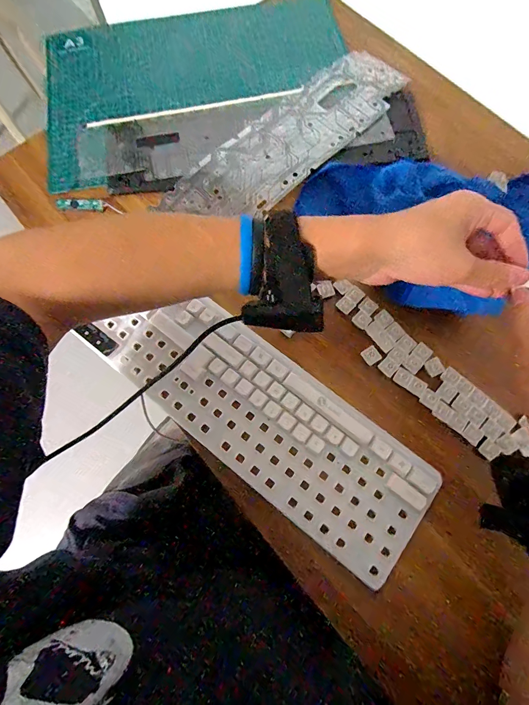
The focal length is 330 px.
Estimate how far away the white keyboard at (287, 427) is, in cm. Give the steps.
Opposite edges: (103, 319), (395, 563)
Physical size ≈ 40.4 cm
Size in pixels = √((395 - 103)² + (563 - 319)²) = 381 px
Depth = focal length × physical size / size in pixels = 330 × 40.4 / 381 = 35.0 cm
